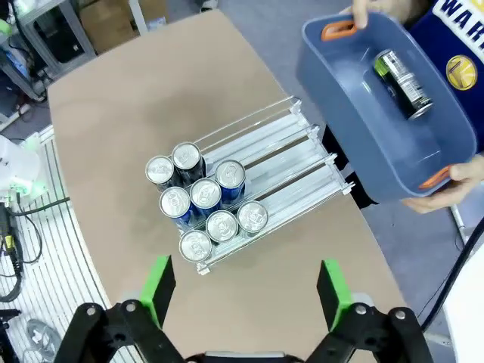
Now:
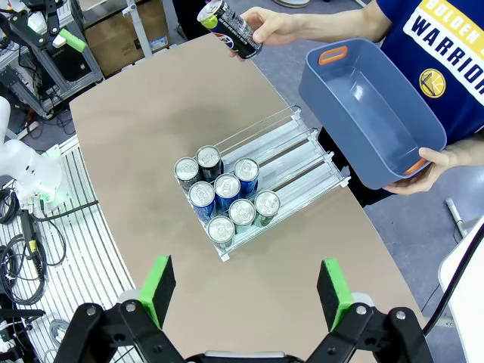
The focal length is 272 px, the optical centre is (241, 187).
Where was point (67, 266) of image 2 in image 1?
[43, 264]
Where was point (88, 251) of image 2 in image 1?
[63, 249]
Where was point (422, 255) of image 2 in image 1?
[421, 259]
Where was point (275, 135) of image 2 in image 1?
[270, 131]
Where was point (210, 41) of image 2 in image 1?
[203, 22]
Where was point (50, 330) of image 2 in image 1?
[27, 329]
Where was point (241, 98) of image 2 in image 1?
[233, 87]
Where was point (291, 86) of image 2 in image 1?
[294, 75]
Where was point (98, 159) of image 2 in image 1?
[73, 151]
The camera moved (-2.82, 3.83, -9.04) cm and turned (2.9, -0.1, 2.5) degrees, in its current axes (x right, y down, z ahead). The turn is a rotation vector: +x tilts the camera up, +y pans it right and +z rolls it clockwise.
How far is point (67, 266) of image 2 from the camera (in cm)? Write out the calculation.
In image 1: (43, 264)
Lens distortion: too large to triangulate
Depth: about 72.4 cm
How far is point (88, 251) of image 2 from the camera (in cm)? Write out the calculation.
In image 1: (63, 249)
Lens distortion: too large to triangulate
Depth: about 74.3 cm
